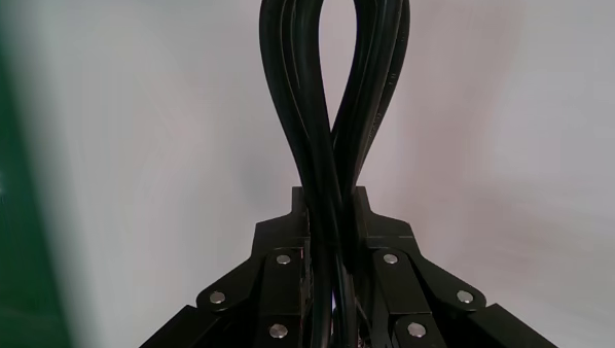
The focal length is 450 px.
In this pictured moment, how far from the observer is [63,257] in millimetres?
392

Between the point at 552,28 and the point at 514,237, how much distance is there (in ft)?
0.299

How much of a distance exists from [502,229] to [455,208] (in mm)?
23

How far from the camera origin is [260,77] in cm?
25.0

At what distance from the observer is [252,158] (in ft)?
0.870

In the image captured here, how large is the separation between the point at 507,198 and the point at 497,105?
4.2 centimetres

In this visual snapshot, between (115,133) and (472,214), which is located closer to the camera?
(472,214)

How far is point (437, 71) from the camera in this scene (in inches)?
8.02

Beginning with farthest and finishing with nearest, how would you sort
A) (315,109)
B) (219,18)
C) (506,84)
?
(219,18)
(506,84)
(315,109)

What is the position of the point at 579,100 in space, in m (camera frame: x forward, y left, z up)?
(0.180, -0.109, 0.030)

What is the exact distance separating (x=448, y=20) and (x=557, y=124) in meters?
0.064

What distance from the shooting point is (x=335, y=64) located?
228 millimetres

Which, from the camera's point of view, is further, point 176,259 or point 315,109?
point 176,259

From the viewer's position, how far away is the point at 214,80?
26.6 cm

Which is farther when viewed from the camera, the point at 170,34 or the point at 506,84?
the point at 170,34

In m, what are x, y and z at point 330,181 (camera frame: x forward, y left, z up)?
(0.138, -0.007, -0.002)

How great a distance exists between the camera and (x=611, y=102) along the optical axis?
17.6cm

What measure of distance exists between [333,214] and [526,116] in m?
0.105

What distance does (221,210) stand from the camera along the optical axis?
287 millimetres

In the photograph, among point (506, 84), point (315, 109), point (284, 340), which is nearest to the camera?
point (284, 340)

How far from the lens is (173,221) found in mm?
311

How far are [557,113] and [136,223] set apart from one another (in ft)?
0.920

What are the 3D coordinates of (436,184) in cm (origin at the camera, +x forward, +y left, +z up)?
(21.6, -6.2, -0.5)
